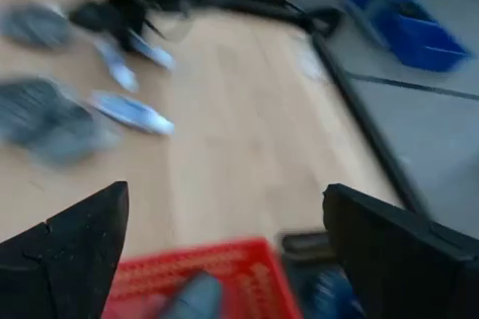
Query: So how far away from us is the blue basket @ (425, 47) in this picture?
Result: about 2.48 m
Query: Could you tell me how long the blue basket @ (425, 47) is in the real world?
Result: about 0.71 m
